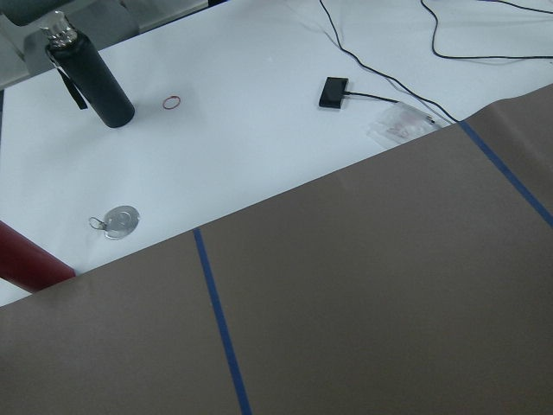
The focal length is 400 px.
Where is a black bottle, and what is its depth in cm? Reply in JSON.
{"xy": [72, 49], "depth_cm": 70.0}
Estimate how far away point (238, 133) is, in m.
0.77
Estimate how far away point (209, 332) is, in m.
0.47
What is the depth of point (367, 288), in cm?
46.2
